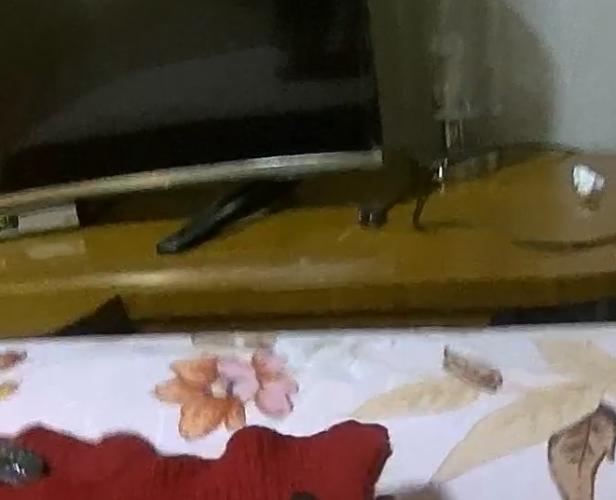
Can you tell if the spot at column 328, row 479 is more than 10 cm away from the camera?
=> yes
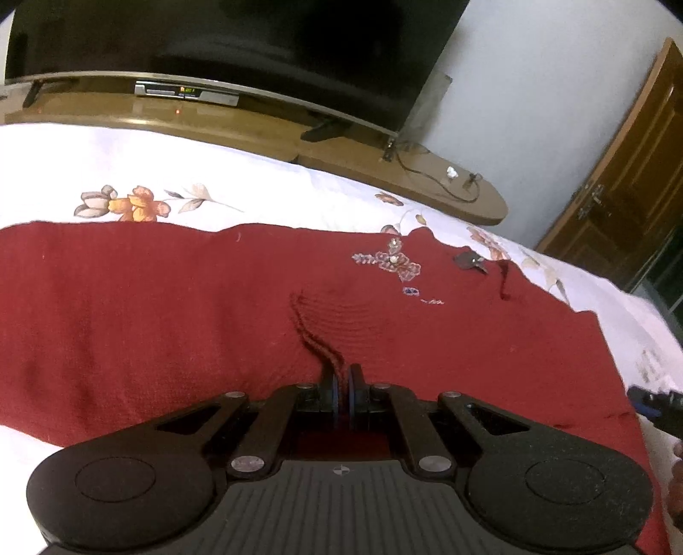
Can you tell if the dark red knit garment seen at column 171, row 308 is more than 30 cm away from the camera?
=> no
